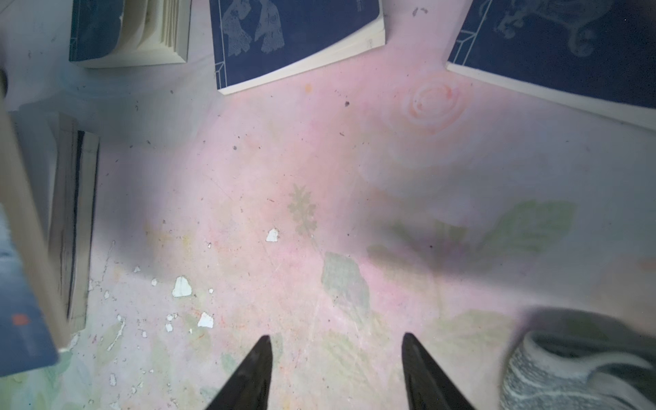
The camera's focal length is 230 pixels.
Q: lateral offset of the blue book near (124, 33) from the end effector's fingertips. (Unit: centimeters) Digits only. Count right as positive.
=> -17.8
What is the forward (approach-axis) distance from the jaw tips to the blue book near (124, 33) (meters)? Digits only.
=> 0.172
